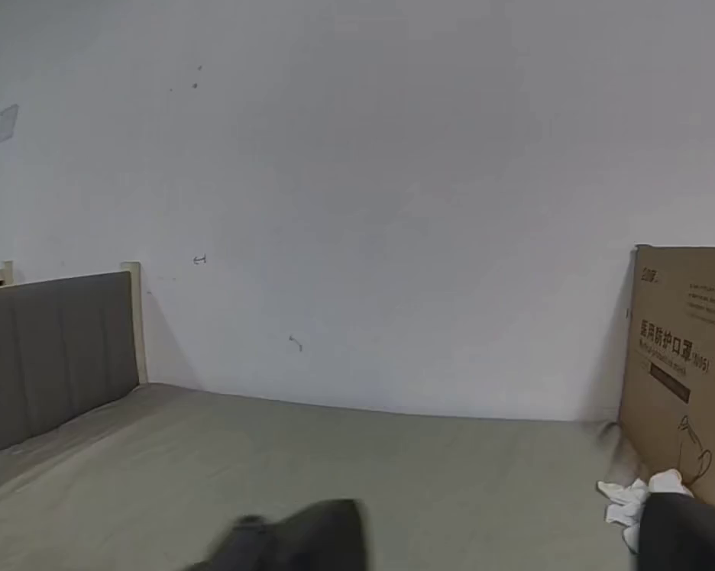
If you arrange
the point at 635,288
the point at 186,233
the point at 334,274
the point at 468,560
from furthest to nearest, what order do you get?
the point at 186,233 > the point at 334,274 > the point at 635,288 > the point at 468,560

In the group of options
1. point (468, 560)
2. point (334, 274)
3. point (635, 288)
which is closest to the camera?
point (468, 560)

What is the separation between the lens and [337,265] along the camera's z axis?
1.202 m

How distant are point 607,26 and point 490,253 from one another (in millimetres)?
738

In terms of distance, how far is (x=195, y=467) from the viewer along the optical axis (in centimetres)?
83.7

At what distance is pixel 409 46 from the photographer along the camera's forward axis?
1.099 m

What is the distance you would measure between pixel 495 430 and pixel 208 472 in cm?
68.4

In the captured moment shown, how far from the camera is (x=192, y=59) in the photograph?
130.7 cm

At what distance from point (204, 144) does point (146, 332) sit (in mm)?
632

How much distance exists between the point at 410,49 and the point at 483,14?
226 millimetres

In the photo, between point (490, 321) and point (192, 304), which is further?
point (192, 304)

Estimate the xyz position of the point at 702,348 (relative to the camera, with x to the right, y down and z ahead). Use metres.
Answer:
(0.585, 0.108, 0.574)

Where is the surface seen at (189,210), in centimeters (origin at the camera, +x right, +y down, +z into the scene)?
(-54.3, -23.2, 133.4)

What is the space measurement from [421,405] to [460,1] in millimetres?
1144

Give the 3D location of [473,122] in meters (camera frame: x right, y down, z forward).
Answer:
(0.283, -0.432, 1.064)

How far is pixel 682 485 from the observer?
1.754 ft

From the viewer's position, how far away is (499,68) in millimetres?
1030

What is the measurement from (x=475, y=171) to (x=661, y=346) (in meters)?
0.637

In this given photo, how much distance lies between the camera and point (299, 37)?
1192 mm

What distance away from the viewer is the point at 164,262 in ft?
4.515

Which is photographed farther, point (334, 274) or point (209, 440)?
point (334, 274)

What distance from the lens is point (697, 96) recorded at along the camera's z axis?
860 millimetres

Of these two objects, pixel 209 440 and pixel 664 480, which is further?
pixel 209 440
